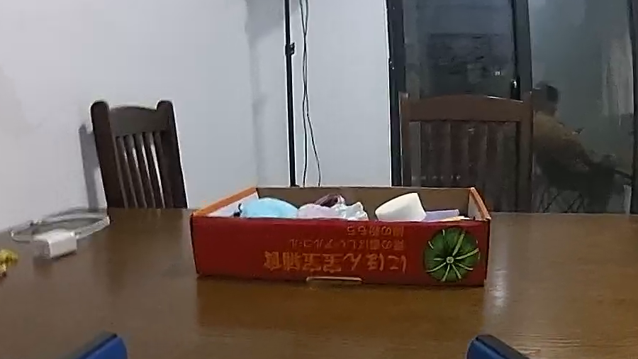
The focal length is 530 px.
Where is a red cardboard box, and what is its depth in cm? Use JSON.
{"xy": [247, 248], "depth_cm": 57.1}
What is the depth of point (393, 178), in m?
2.213
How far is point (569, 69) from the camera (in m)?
2.047
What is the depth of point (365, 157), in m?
2.220
